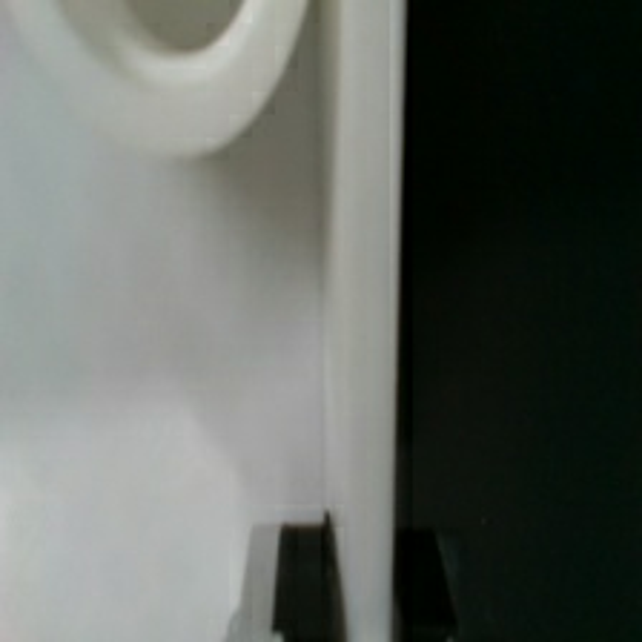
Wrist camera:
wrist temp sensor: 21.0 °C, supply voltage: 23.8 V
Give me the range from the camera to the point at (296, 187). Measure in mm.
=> Somewhere near 68 mm.
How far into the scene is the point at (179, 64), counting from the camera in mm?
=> About 51 mm from the camera.
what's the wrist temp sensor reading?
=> 21.0 °C
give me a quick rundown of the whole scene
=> The left half is a pale, softly lit surface with part of a thick white ring at the top. An off-white vertical strip separates it from a very dark region filling the right side. Dark gripper-like tips come in at the bottom on either side of the strip, and the image is quite blurry.
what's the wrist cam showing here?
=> A blurry close-up of a white surface with a rounded, ring-like white part at the top left, a pale vertical strip near the middle, and a nearly black area on the right.
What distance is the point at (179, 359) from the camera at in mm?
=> 71 mm or so.
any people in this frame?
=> No, none visible.
